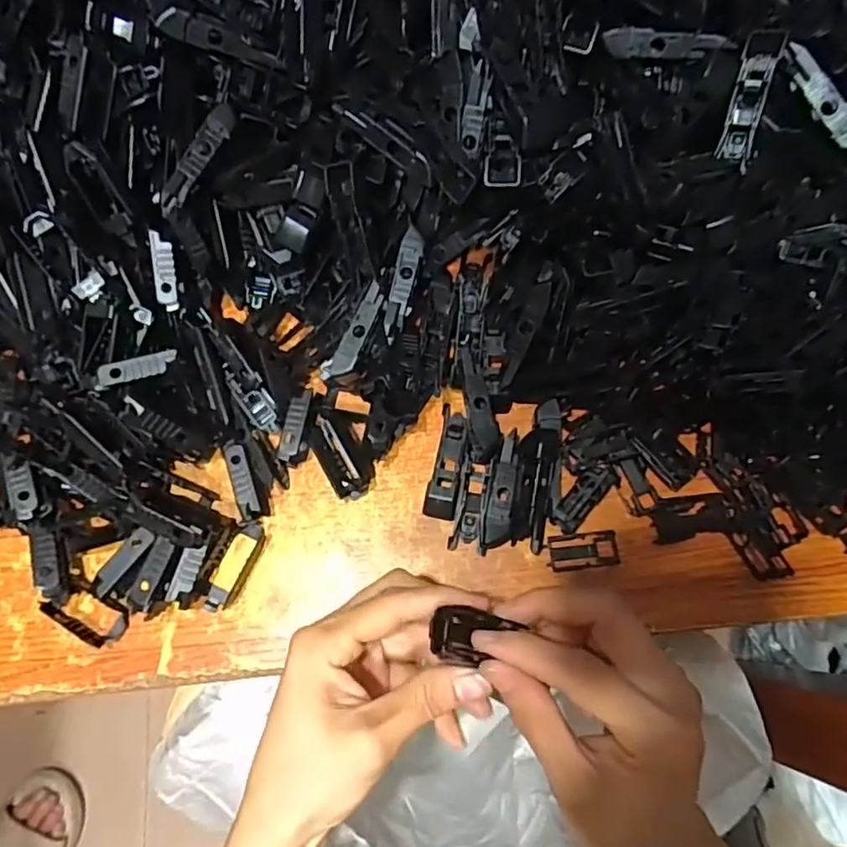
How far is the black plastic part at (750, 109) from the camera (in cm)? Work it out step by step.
Edge pixels: (770, 30), (728, 162)
True span ~ 7.4 cm
Apparent span = sqrt((770 - 728)**2 + (162 - 30)**2) = 139 px
Focal length ~ 590 px
Depth = focal length * true span / apparent span = 590 * 7.4 / 139 = 31.4 cm
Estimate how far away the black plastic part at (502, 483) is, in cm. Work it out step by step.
Edge pixels: (511, 431), (494, 548)
True span ~ 6.8 cm
Apparent span = sqrt((511 - 494)**2 + (548 - 431)**2) = 118 px
Depth = focal length * true span / apparent span = 590 * 6.8 / 118 = 34.0 cm
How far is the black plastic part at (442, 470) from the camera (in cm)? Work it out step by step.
Edge pixels: (457, 412), (437, 519)
True span ~ 6.4 cm
Apparent span = sqrt((457 - 437)**2 + (519 - 412)**2) = 109 px
Depth = focal length * true span / apparent span = 590 * 6.4 / 109 = 34.6 cm
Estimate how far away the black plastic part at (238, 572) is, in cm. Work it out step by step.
Edge pixels: (258, 523), (210, 611)
True span ~ 5.7 cm
Apparent span = sqrt((258 - 210)**2 + (611 - 523)**2) = 100 px
Depth = focal length * true span / apparent span = 590 * 5.7 / 100 = 33.6 cm
